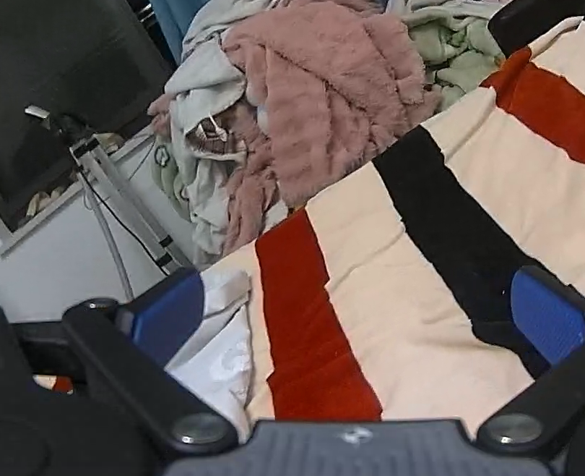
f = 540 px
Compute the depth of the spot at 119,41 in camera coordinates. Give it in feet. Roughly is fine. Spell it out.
six feet
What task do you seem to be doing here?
Probably handling or tidying laundry
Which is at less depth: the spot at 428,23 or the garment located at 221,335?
the garment located at 221,335
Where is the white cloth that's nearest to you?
It is lying on the striped cover, next to your left finger.
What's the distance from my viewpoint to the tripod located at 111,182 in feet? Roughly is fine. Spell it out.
five feet
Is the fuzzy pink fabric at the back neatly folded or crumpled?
Crumpled in a heap
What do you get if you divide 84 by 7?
84 divided by 7 is 12.
